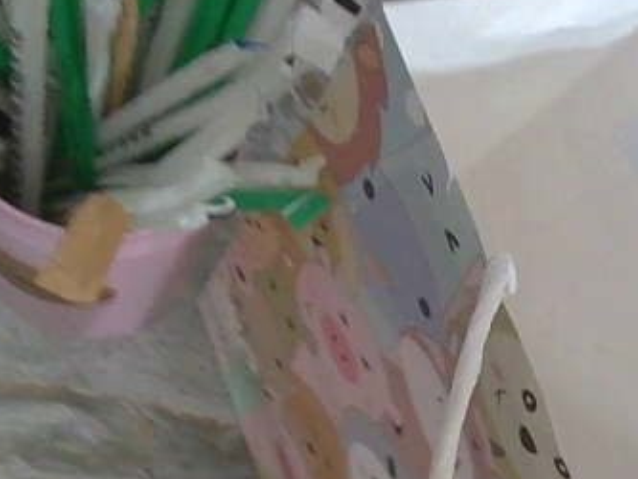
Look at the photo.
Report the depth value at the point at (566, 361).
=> Approx. 309 mm.
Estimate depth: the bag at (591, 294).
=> Approx. 290 mm.
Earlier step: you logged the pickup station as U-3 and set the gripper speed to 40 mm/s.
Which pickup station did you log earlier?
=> The pickup station I logged was U-3.
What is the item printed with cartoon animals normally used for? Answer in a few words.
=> Carrying gifts or small items
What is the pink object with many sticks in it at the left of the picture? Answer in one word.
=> Cup
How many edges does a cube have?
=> A cube has 12 edges.
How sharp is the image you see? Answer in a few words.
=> Soft and somewhat blurry
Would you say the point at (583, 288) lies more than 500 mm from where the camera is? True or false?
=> False.
